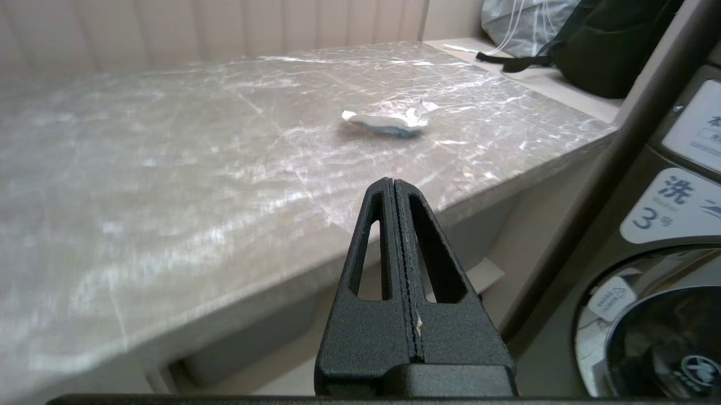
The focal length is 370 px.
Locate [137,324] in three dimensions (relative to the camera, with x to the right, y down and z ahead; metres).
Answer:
(-0.150, 0.079, 0.242)

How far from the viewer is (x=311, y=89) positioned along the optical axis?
59.3cm

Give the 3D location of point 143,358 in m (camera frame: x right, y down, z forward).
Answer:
(-0.143, 0.100, 0.238)

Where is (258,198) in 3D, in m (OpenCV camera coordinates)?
(-0.100, -0.009, 0.360)

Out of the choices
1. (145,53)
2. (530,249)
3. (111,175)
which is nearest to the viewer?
(111,175)

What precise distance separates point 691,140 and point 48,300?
76.9cm

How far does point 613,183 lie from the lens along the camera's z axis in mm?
663

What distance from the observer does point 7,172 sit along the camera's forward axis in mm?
347

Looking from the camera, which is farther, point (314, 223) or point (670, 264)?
point (670, 264)

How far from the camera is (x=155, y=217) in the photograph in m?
0.323

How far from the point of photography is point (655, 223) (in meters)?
0.593

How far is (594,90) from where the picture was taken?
28.65 inches

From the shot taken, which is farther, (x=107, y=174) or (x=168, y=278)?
(x=107, y=174)

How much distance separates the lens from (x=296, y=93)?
56.9 centimetres

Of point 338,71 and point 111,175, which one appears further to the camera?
point 338,71

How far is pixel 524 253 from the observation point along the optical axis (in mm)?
828

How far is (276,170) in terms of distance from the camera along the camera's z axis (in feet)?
1.316

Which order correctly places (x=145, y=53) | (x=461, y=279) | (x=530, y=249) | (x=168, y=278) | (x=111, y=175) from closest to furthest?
(x=461, y=279) → (x=168, y=278) → (x=111, y=175) → (x=145, y=53) → (x=530, y=249)

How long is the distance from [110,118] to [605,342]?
3.040ft

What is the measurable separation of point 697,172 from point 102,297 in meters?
0.741

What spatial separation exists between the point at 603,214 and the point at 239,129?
0.659 metres

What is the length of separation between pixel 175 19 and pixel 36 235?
439 millimetres

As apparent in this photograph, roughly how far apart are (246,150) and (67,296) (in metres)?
0.228
